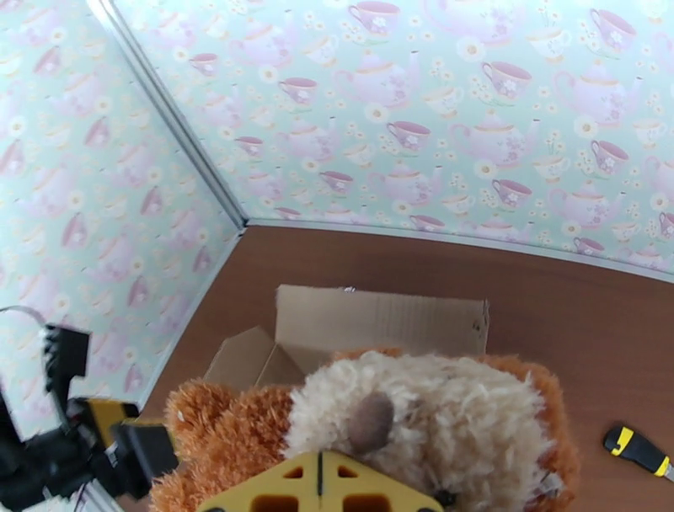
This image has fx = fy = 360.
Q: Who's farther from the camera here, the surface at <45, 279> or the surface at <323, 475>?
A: The surface at <45, 279>.
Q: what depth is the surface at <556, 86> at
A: 32.1 cm.
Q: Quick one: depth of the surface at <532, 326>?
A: 46.0 cm.
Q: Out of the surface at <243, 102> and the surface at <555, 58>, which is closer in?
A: The surface at <555, 58>.
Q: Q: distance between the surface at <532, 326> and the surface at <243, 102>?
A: 61.5 cm.
